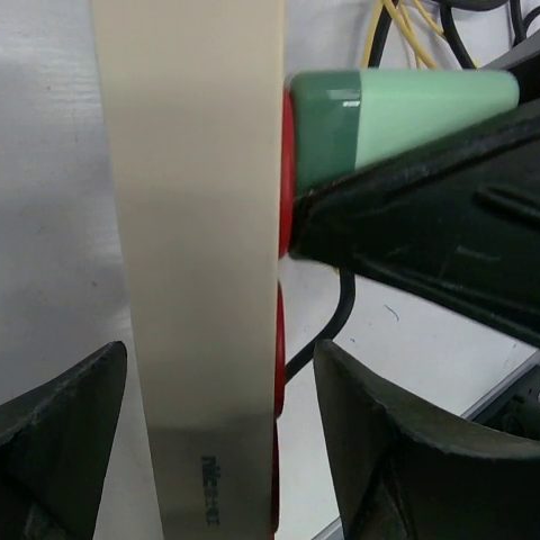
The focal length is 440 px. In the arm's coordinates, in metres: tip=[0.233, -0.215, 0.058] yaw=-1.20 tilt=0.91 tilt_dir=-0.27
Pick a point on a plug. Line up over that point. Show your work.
Plug: at (396, 107)
Going straight down, the gripper lands at: (153, 315)
Gap right in the image ≈ -0.005 m (as if seen from straight overhead; perspective puts the point's pixel right of the landing spot)
Gap up in the image ≈ 0.066 m
Image right, in the arm's axes = (cos(yaw), sin(yaw)) = (cos(-1.20), sin(-1.20)) = (0.362, -0.932)
Image up, in the arm's axes = (-sin(yaw), cos(yaw)) = (0.932, 0.362)
Move = gap right × image right + gap up × image up = -0.005 × (0.362, -0.932) + 0.066 × (0.932, 0.362) = (0.060, 0.029) m
New position = tip + move = (0.233, -0.215) + (0.060, 0.029) = (0.293, -0.186) m
Distance to move = √(0.060² + 0.029²) = 0.067 m
Lined up before moving (within 0.02 m)? 0.067 ≥ 0.02, so no
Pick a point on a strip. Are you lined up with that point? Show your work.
Strip: at (199, 225)
Going straight down, the gripper lands at: (153, 315)
Gap right in the image ≈ -0.042 m (as if seen from straight overhead; perspective puts the point's pixel right of the landing spot)
Gap up in the image ≈ 0.044 m
Image right, in the arm's axes = (cos(yaw), sin(yaw)) = (cos(-1.20), sin(-1.20)) = (0.362, -0.932)
Image up, in the arm's axes = (-sin(yaw), cos(yaw)) = (0.932, 0.362)
Move = gap right × image right + gap up × image up = -0.042 × (0.362, -0.932) + 0.044 × (0.932, 0.362) = (0.026, 0.055) m
New position = tip + move = (0.233, -0.215) + (0.026, 0.055) = (0.259, -0.160) m
Distance to move = √(0.026² + 0.055²) = 0.061 m
Lined up (within 0.02 m)? 0.061 ≥ 0.02, so no
